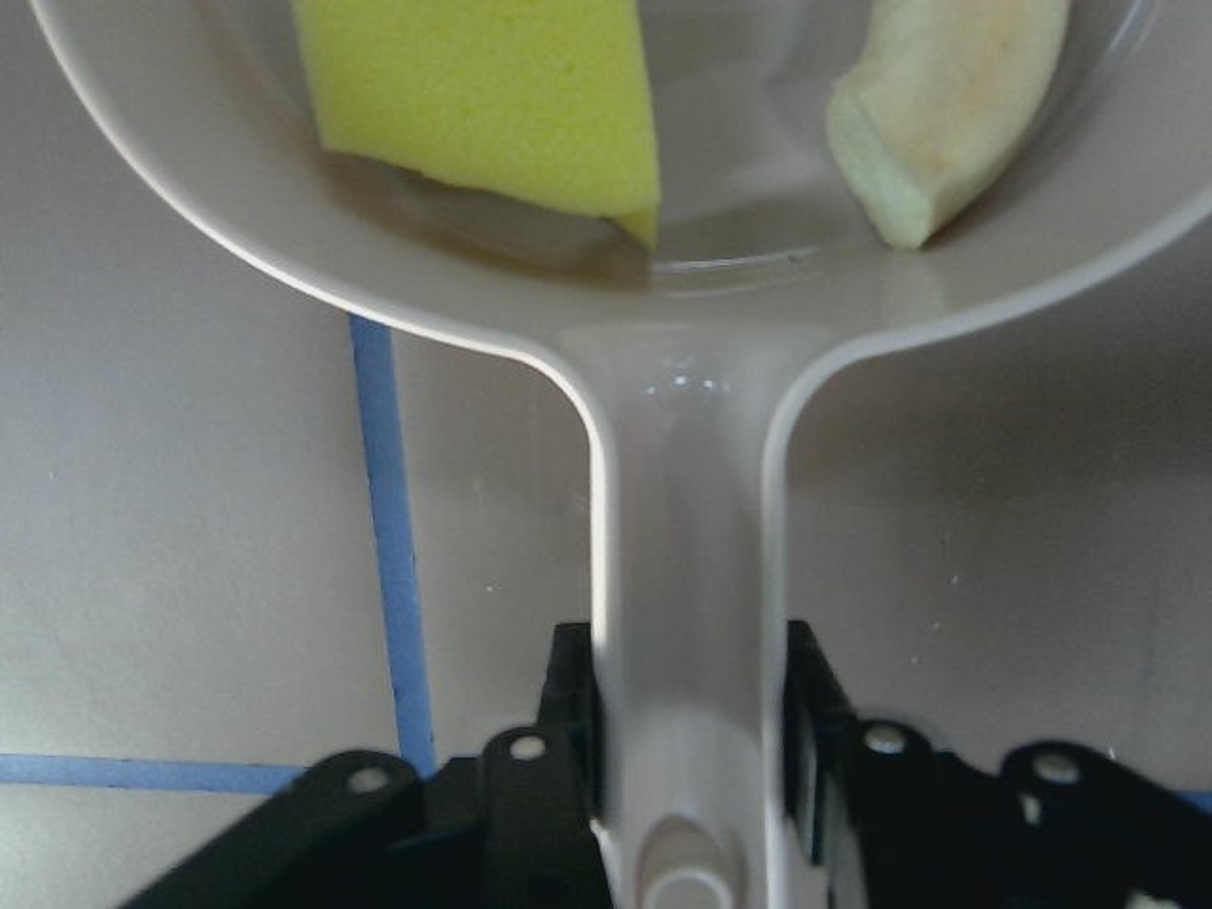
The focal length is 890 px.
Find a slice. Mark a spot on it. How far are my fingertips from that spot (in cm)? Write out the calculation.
Where the fingertips would meet: at (684, 667), depth ≈ 15.9 cm
Slice: at (932, 112), depth ≈ 17.1 cm
Forward = object depth - fingertip depth = 17.1 - 15.9 = 1.2 cm
Right of the fingertips ≈ 4.9 cm
Down from the fingertips ≈ -10.4 cm
Distance = √(forward² + right² + down²) = √(1.2² + 4.9² + (-10.4)²) = 11.6 cm
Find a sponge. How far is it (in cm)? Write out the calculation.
Pixel: (516, 99)
Opposite edges: (319, 122), (652, 122)
Size in the image = 652 - 319 = 333 px
True size ≈ 6.5 cm
Depth = focal length × true size / size in the image = 890 × 6.5 / 333 = 17.4 cm
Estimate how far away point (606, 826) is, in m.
0.14
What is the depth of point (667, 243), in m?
0.19
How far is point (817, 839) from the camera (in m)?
0.12
